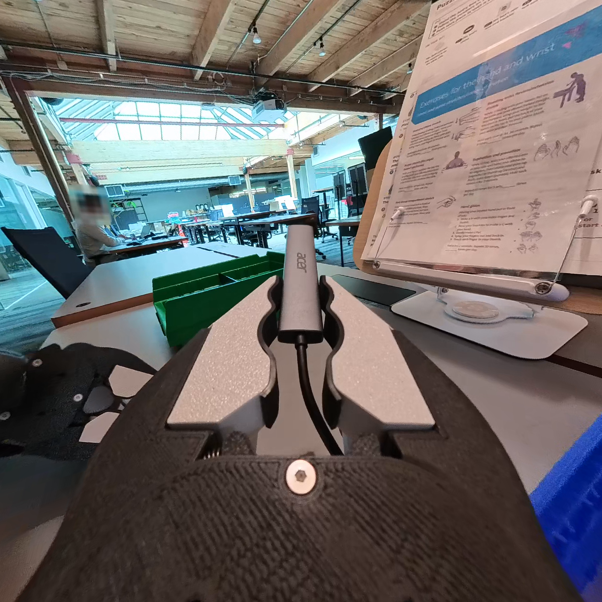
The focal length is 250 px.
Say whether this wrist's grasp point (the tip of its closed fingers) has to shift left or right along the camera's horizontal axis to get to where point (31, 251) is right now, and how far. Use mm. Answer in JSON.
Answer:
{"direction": "left", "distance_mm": 1034}

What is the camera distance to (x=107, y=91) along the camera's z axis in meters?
3.949

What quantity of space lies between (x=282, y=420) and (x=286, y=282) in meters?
0.183

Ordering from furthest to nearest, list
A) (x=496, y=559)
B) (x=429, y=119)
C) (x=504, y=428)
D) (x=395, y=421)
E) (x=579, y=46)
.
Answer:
(x=429, y=119) → (x=579, y=46) → (x=504, y=428) → (x=395, y=421) → (x=496, y=559)

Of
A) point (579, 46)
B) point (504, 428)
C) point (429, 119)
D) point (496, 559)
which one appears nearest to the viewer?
point (496, 559)

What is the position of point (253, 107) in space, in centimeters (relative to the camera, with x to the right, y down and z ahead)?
(-91.9, -374.8, 488.9)

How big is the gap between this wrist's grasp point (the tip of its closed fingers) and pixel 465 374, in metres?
0.255

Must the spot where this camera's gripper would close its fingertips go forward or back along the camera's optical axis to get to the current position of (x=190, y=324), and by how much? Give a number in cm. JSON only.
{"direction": "forward", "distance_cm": 24.2}

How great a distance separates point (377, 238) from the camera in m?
0.404

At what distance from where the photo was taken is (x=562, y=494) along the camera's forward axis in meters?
0.092

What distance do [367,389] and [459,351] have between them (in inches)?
12.84

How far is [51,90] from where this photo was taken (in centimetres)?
363.4

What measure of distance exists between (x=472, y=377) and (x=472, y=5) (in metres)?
0.523

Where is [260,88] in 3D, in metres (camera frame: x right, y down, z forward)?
(-0.799, -4.187, 4.971)

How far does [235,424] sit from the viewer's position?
0.065 metres

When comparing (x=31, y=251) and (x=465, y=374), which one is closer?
(x=465, y=374)

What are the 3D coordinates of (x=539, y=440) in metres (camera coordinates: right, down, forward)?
(0.197, 0.115, 0.209)

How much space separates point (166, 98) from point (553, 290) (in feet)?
19.343

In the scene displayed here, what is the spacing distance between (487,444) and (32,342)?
146.74 inches

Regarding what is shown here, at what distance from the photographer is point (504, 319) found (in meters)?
0.375

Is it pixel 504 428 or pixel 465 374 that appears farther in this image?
pixel 465 374

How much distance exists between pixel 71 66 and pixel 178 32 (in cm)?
164.6

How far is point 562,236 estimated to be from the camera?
243 millimetres

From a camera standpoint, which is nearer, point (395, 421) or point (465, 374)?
point (395, 421)

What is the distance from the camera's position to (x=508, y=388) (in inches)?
10.39

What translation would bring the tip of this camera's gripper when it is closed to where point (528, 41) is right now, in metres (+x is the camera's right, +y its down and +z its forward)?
(0.264, -0.286, 0.140)

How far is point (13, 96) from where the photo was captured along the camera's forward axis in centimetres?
342.1
